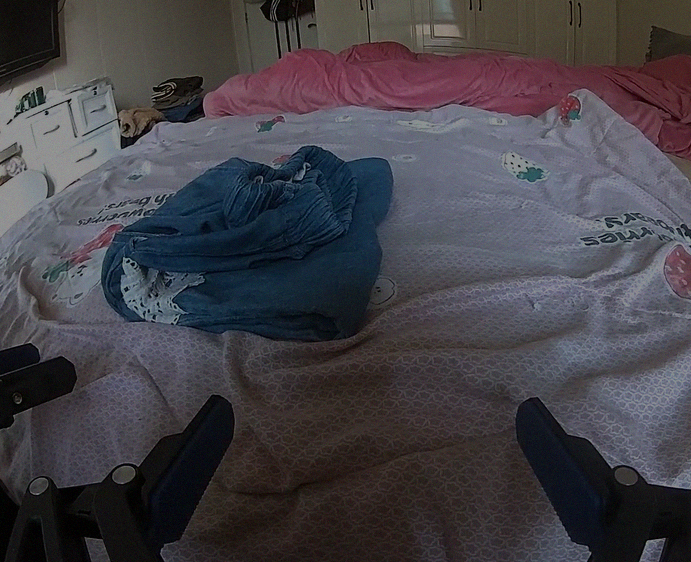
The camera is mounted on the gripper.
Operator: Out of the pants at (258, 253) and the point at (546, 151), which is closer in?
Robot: the pants at (258, 253)
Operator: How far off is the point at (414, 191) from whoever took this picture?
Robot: 32.8 cm
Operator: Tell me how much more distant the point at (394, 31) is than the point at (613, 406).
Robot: 202.9 cm
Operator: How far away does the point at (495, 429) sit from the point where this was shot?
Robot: 11.4 cm
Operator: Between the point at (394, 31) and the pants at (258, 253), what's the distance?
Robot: 271.4 cm
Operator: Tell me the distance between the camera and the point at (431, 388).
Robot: 13.1 cm
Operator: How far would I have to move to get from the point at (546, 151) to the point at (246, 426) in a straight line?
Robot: 48.4 cm
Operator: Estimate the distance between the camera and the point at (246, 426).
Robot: 12.9 cm
